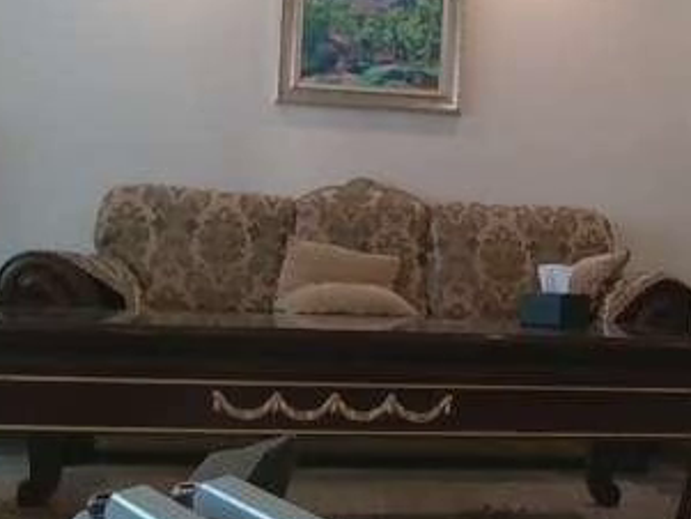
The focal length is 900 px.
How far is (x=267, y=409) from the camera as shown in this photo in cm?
176.4

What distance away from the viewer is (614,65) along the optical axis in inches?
155.93

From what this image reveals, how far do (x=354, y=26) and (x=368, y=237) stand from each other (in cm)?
99.4

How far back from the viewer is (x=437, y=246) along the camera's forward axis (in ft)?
11.932

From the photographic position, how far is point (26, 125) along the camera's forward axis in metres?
3.946

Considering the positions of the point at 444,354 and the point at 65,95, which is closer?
the point at 444,354

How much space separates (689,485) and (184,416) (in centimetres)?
102.0

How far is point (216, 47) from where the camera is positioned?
156.14 inches

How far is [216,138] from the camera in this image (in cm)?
394.8

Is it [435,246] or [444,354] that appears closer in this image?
[444,354]

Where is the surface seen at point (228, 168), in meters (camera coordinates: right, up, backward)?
(-0.487, 0.389, -3.941)

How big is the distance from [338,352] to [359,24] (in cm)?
252.6

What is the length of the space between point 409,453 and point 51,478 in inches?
42.51

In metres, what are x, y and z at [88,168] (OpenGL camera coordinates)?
(-1.062, 0.382, -3.938)

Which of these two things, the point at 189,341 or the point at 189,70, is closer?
the point at 189,341

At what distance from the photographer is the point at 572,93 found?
3.954m

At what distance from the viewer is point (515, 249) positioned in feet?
11.788

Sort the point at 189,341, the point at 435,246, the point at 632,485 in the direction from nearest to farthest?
the point at 189,341
the point at 632,485
the point at 435,246

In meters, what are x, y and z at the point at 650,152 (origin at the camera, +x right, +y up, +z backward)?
(1.386, 0.486, -3.941)

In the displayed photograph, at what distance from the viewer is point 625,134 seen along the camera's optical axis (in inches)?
155.34

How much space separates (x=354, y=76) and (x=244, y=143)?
1.828ft

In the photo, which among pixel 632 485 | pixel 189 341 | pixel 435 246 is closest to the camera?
pixel 189 341

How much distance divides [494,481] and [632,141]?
1881mm
